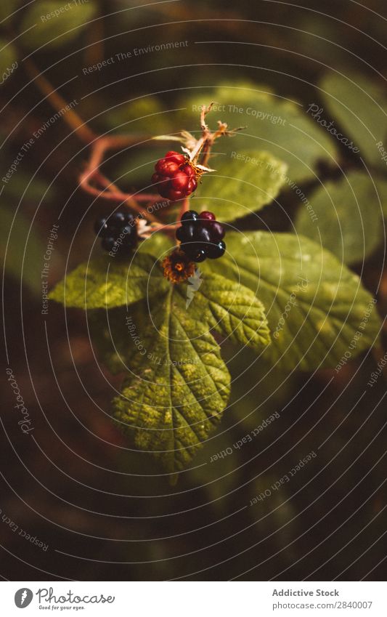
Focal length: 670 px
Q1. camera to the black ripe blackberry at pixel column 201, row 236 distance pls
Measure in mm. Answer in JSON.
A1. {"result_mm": 183}

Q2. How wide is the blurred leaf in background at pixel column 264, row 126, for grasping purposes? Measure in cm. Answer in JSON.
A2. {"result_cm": 3.7}

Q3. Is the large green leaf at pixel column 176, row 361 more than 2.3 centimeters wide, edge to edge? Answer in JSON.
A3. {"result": true}

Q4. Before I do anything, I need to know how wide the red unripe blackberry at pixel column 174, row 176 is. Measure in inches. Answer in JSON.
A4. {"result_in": 0.5}

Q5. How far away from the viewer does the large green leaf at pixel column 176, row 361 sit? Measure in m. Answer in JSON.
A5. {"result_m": 0.201}

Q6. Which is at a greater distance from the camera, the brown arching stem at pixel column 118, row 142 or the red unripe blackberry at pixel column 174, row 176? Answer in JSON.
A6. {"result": "brown arching stem"}

